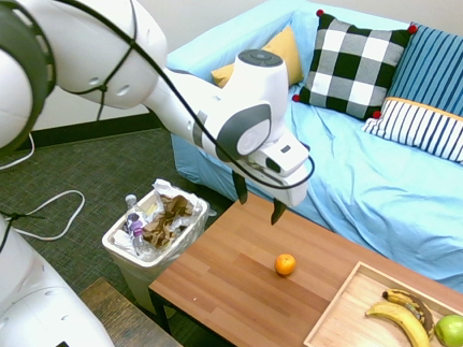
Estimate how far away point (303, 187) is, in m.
0.773
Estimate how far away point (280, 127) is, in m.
0.721
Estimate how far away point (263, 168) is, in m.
0.791
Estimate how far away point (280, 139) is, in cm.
73.6
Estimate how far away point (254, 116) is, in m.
0.626
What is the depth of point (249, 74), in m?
0.630
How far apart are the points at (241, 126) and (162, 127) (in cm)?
15.2
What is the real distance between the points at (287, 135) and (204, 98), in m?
0.177
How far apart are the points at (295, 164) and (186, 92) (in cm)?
21.5
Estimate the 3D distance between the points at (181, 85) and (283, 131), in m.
0.186
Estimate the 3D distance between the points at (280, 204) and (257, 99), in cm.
25.5
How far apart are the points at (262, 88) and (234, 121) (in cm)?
7.2
